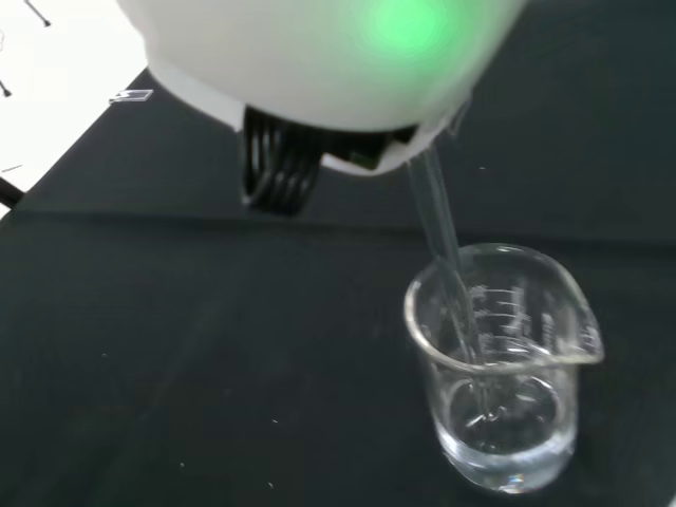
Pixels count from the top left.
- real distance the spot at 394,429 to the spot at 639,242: 7 in
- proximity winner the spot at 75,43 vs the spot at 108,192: the spot at 108,192
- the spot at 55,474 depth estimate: 14 in
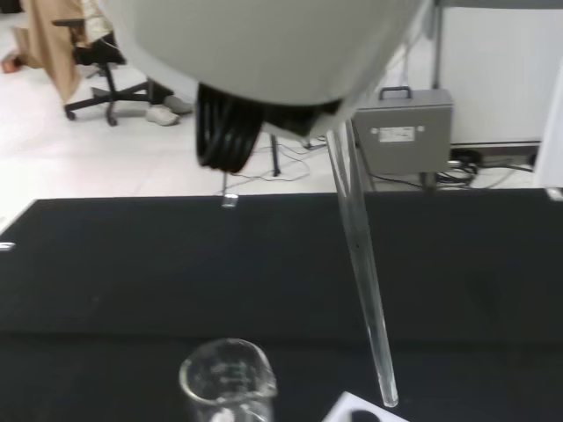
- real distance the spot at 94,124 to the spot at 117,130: 9 in
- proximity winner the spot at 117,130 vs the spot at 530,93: the spot at 530,93
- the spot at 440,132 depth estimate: 91 in
